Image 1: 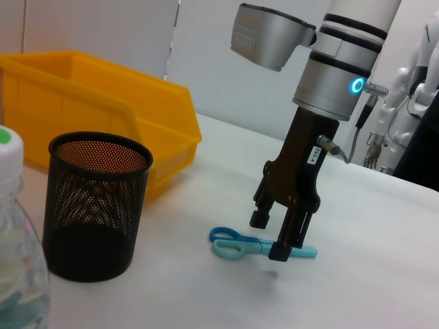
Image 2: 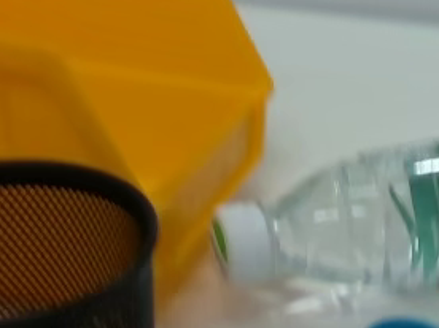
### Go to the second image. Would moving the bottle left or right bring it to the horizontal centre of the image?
Left.

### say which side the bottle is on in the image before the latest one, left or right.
Left.

